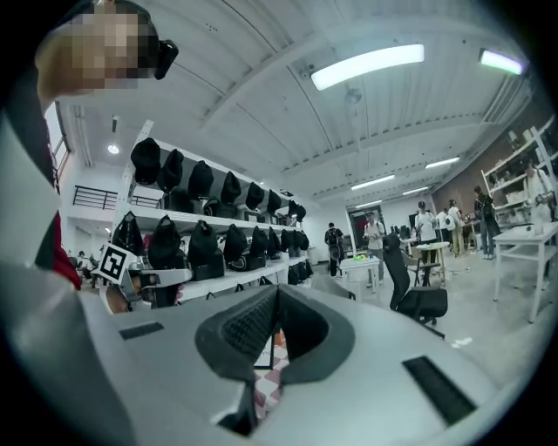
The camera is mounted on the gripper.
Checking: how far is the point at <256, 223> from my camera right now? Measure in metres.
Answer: 1.14 m
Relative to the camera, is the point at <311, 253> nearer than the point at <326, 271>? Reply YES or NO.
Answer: NO
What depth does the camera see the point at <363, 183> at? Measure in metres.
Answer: 3.01 m
